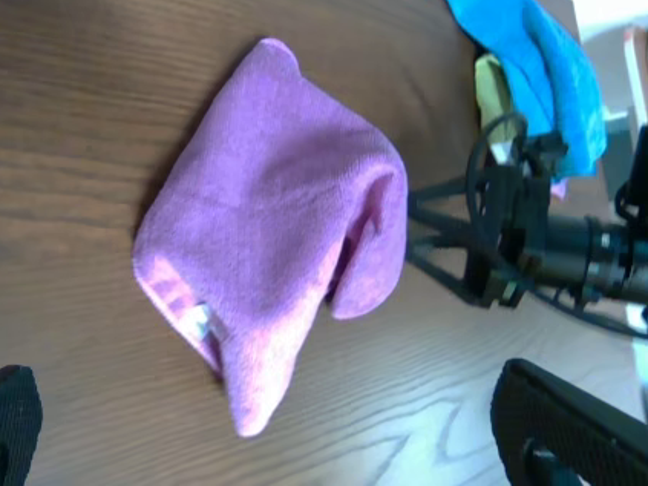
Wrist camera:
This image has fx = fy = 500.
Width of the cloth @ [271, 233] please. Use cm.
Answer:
17.5
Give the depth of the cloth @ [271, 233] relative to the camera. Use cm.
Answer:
28.4
